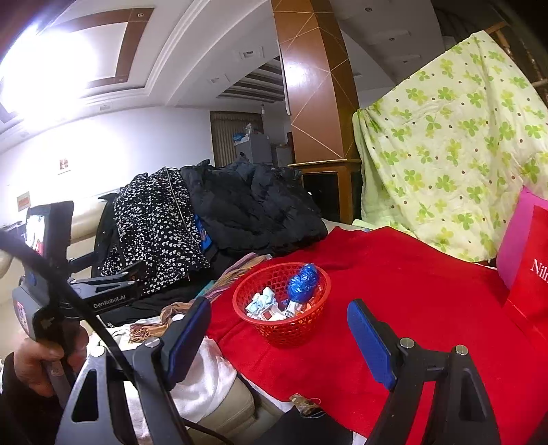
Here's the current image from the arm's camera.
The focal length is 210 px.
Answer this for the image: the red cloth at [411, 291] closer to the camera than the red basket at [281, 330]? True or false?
False.
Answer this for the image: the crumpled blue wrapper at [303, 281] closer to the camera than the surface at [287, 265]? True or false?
True.
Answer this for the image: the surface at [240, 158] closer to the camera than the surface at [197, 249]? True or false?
False.
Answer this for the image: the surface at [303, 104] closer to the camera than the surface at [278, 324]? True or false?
False.
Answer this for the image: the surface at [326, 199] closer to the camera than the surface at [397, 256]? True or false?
False.
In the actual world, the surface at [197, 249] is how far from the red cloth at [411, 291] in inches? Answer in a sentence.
They're about 28.6 inches apart.
